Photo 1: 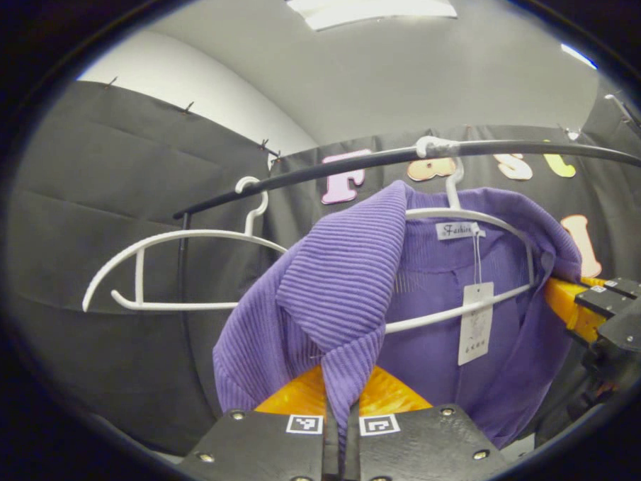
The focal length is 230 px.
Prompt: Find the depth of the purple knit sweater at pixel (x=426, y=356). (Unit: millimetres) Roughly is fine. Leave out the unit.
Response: 164

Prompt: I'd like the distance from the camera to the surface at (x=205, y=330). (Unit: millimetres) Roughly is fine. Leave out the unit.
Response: 861

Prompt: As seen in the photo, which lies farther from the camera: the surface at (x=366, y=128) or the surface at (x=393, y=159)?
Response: surface at (x=366, y=128)

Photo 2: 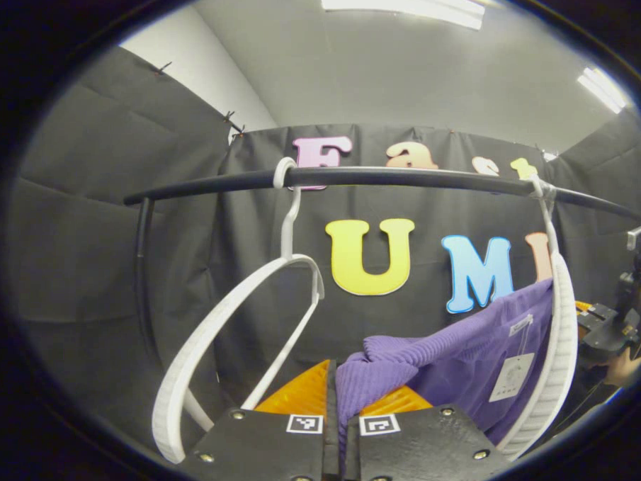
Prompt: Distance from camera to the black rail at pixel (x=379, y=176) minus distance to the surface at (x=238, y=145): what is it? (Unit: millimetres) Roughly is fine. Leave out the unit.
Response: -932

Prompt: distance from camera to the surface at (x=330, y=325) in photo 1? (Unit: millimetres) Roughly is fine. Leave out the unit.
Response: 101

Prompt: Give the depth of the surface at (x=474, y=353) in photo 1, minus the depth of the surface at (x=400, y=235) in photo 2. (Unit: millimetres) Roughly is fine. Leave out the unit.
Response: -623

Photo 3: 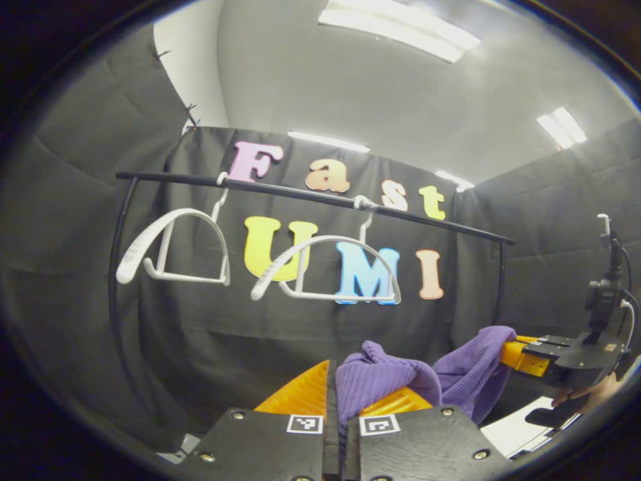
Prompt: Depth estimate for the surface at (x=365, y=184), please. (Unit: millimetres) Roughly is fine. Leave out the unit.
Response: 1174

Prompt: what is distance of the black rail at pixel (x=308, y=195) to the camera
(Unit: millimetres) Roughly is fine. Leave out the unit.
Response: 381

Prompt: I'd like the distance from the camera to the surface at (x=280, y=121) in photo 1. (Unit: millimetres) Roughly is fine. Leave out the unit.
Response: 2062

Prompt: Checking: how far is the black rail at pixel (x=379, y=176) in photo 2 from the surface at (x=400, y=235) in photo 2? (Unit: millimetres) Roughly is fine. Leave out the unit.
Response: 662

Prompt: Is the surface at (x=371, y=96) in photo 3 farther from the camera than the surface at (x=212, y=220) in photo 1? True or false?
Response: true

